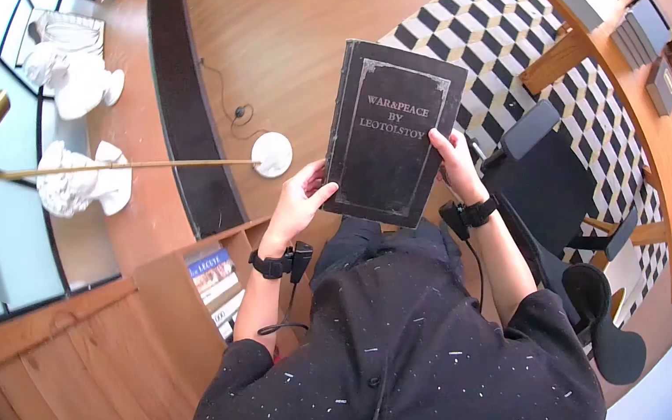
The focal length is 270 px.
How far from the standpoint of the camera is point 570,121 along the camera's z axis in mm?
1079

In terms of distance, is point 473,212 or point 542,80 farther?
point 542,80

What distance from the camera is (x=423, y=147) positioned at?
14.60 inches

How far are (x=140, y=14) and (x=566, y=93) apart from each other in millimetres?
2719

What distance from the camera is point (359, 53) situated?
31.1cm

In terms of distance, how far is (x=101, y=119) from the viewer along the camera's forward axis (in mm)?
1229

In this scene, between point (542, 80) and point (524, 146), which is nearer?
point (524, 146)

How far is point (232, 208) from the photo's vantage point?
1.440 metres

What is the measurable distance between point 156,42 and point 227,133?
0.943 metres

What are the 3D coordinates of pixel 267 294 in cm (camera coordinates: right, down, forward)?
(-11.1, 13.9, 41.9)

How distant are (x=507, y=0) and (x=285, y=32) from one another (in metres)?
1.412

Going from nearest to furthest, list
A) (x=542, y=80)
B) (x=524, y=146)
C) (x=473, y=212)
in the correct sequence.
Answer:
(x=473, y=212)
(x=524, y=146)
(x=542, y=80)

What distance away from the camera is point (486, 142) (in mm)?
1187

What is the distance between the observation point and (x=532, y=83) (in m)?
1.087

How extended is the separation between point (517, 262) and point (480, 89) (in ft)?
3.957

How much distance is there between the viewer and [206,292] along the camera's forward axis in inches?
29.60

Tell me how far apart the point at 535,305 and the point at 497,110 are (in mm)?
1267

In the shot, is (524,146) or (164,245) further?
(164,245)

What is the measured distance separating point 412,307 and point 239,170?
1.461m

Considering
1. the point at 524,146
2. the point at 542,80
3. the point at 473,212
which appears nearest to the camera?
the point at 473,212

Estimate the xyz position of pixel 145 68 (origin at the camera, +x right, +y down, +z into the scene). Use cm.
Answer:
(-108.0, -75.7, 108.4)

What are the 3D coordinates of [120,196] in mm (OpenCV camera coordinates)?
(-1149, -42, 1114)

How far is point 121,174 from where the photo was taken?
3.550 ft
